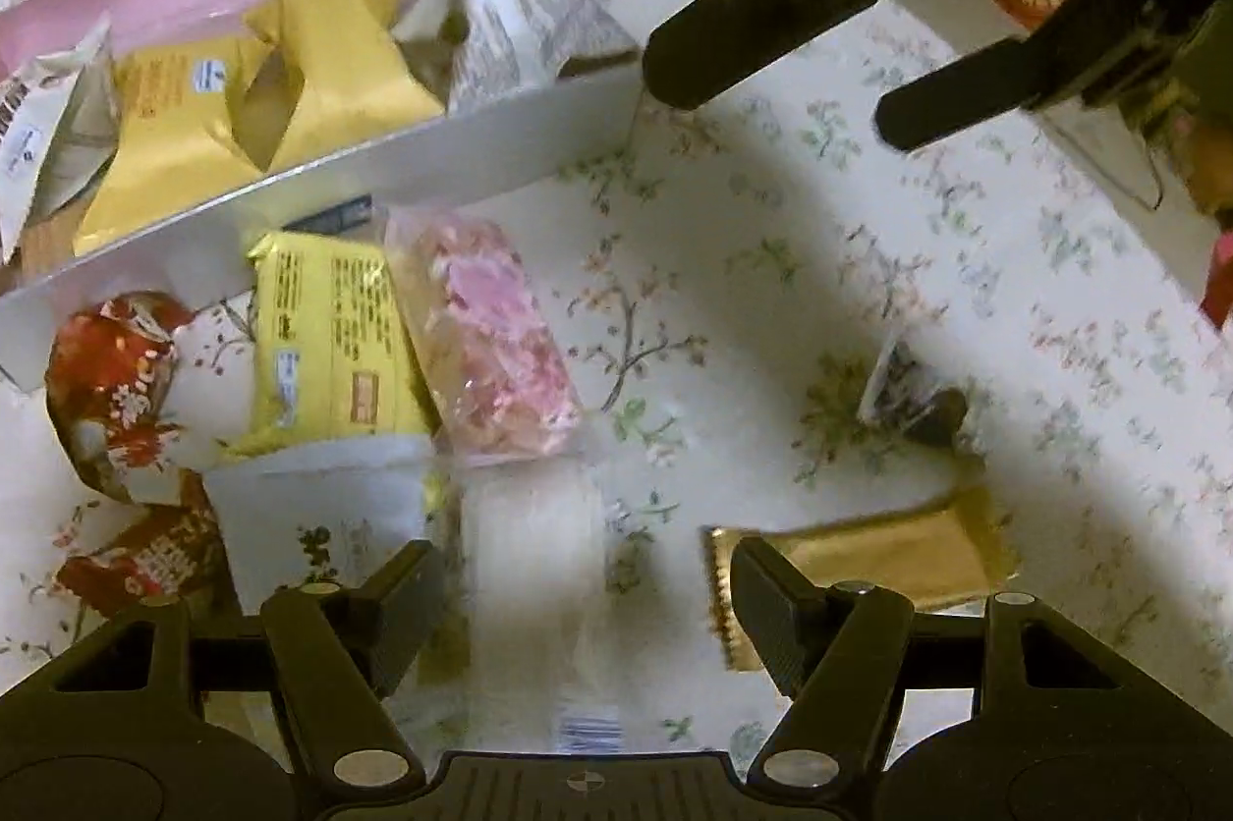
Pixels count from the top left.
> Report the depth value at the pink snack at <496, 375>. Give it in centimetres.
18.3 cm
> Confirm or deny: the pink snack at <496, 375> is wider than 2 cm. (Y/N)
Y
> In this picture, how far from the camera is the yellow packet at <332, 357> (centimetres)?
18.9 cm
